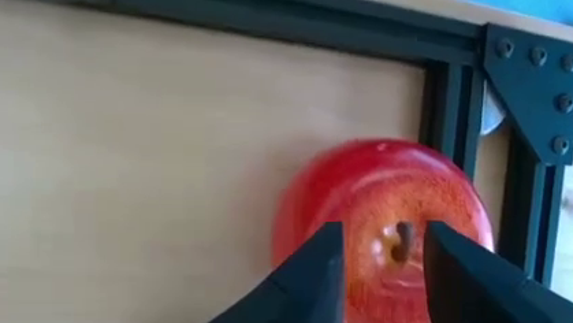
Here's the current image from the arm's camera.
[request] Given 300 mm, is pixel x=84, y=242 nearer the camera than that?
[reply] yes
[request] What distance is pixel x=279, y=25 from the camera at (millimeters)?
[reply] ~175 mm
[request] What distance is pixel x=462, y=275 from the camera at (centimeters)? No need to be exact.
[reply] ~7 cm
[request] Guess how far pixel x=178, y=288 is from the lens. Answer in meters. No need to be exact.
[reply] ~0.19 m
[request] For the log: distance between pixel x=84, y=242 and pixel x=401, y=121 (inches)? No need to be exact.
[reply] ~6 in
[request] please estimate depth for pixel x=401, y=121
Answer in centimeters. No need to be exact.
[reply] ~20 cm
